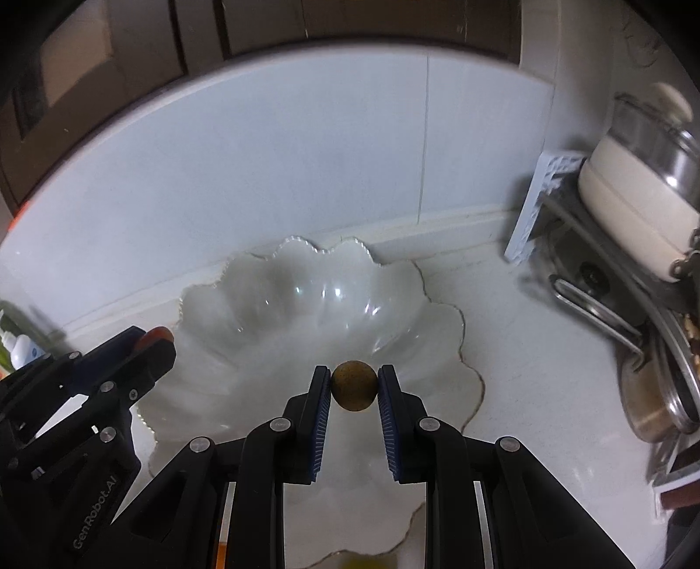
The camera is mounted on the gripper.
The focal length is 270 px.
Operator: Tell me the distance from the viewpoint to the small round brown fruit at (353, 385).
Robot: Approx. 0.110m
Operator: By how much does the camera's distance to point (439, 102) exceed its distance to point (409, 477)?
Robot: Approx. 0.131m
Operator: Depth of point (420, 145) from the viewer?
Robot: Approx. 0.233m
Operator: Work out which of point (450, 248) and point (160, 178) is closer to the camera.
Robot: Point (160, 178)
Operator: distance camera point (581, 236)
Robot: Approx. 0.189m
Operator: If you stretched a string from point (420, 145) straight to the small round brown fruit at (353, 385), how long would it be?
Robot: Approx. 0.237m
